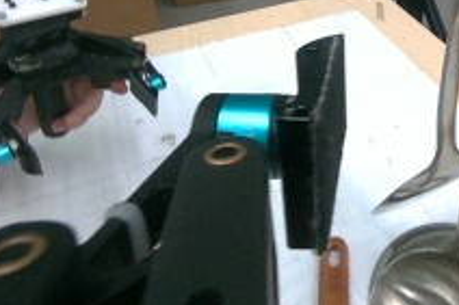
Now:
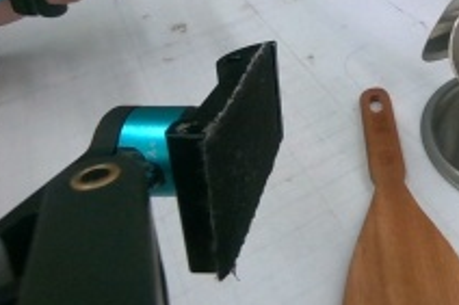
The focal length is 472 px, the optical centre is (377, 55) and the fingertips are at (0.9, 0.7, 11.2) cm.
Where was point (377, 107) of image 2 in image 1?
[335, 258]
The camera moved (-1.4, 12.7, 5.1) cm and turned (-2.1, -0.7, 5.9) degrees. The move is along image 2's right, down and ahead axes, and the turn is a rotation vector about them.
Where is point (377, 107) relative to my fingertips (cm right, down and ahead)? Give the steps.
Match in image 1: (335, 258)
Lens distortion: small
Without the rotation = (335, 258) rotated by (2.1, 0.7, -5.9) degrees = (361, 241)
Shift in y = 241 - 107 = 134 px
Pixels from centre = 241 - 55 = 186 px
Depth = (focal length · move down - pixels from centre · move ahead) / shift = (472 · 12.7 - 186 · 5.1) / 134 = (5994.4 - 948.6) / 134 = 5045.8 / 134 = 37.7 cm
Right of the camera = (x - centre x) · depth / focal length = (377 - 377) · 37.7 / 472 = 0.0 cm
Down from the camera = (y - centre y) · depth / focal length = (107 - 55) · 37.7 / 472 = 4.2 cm
Offset = (right, down, depth) - fingertips = (0.0, 4.2, 37.7) - (0.9, 0.7, 11.2) = (-0.9, 3.5, 26.5) cm
Between the fingers? no
